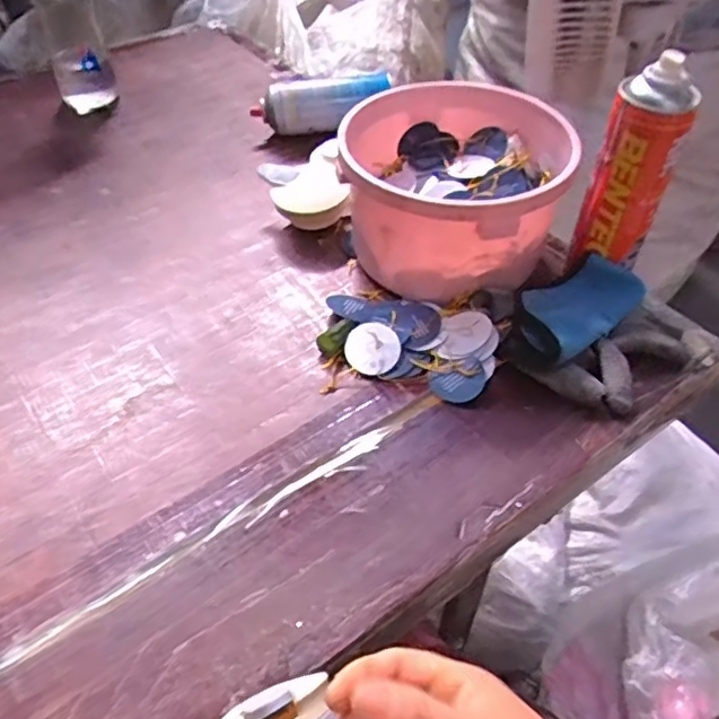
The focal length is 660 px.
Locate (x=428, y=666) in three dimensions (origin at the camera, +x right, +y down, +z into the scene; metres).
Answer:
(0.033, 0.147, 0.317)

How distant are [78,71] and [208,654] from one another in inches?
30.46

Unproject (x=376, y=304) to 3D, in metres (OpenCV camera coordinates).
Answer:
(0.017, -0.055, 0.655)

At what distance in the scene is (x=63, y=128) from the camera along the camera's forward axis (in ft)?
2.937

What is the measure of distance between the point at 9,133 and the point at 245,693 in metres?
0.792

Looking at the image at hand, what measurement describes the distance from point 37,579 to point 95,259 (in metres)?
0.364

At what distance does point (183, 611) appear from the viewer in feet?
1.491

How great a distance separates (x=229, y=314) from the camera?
0.654 m

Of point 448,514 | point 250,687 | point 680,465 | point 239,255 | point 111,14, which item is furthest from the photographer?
point 111,14

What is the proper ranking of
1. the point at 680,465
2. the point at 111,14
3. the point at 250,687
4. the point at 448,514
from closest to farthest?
the point at 250,687 → the point at 448,514 → the point at 680,465 → the point at 111,14

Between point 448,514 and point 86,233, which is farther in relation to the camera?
point 86,233

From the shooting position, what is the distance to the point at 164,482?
525mm

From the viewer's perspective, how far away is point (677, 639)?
53.2 cm

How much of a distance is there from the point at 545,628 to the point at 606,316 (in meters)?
0.460

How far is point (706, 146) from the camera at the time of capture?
1.004 metres

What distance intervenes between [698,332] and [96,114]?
80.4 cm

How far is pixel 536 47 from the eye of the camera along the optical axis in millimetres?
732

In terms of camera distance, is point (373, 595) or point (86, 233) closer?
point (373, 595)

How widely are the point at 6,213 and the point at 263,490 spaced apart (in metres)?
0.496

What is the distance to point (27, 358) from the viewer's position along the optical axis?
0.618m

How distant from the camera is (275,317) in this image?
64.8 centimetres

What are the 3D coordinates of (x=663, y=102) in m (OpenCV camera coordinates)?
(0.240, -0.203, 0.520)
